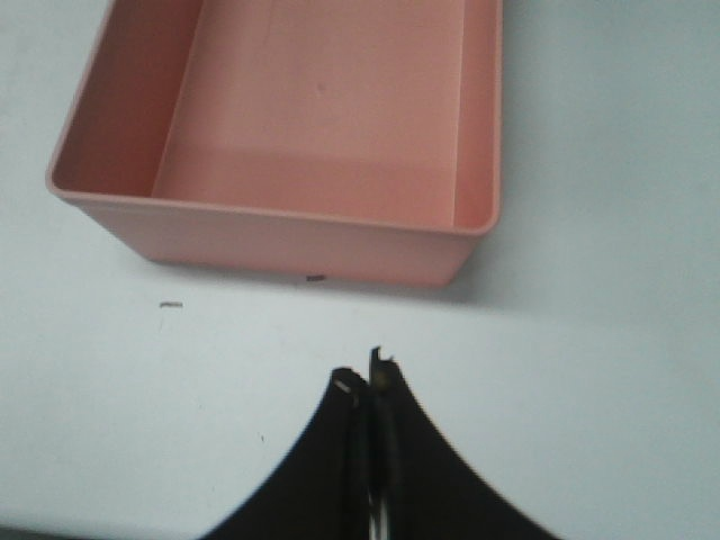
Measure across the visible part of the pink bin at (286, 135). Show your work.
Physical size ≈ 23.6 cm
Edge pixels: (61, 137), (499, 143)
Apparent size = √((499 - 61)² + (143 - 137)²) = 438 px
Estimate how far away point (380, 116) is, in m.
0.429
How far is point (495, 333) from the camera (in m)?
0.364
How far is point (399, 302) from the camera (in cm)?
37.2
